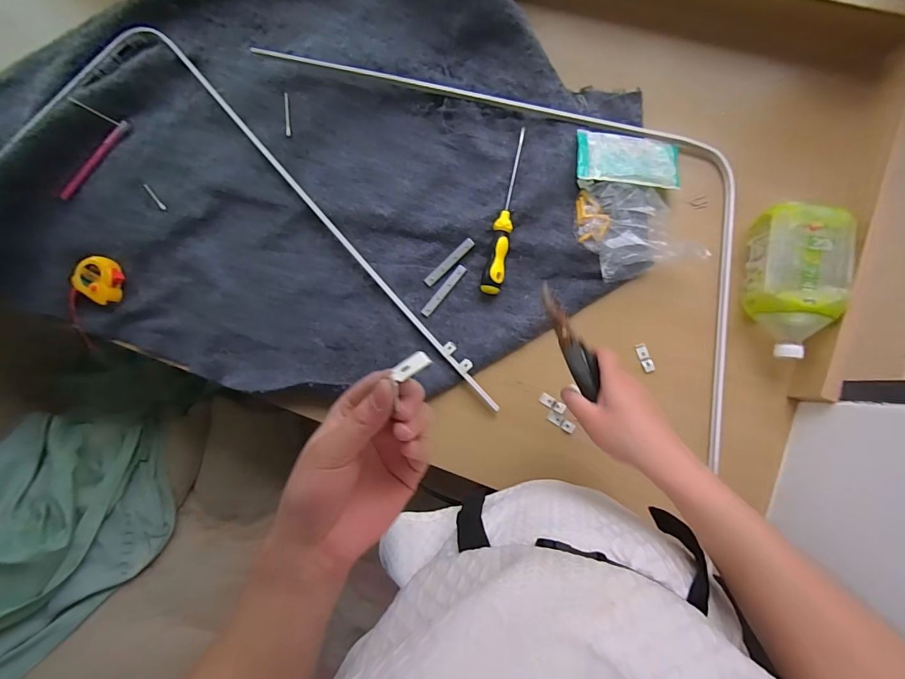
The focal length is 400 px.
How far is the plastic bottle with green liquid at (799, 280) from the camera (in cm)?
53.1
